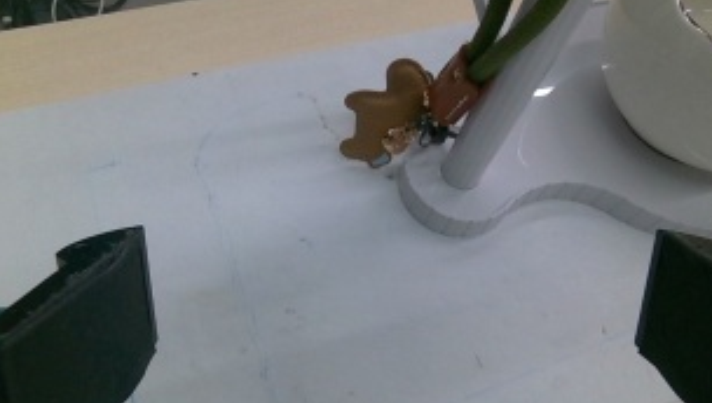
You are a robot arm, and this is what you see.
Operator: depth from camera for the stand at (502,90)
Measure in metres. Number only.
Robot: 0.196
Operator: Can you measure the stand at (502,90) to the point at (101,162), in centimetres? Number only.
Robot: 19.2
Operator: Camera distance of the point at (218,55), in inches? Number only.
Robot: 12.5
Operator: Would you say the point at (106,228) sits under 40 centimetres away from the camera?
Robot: yes
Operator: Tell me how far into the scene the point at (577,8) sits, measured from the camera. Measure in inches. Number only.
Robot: 6.4
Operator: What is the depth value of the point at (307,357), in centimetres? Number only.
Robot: 21.8
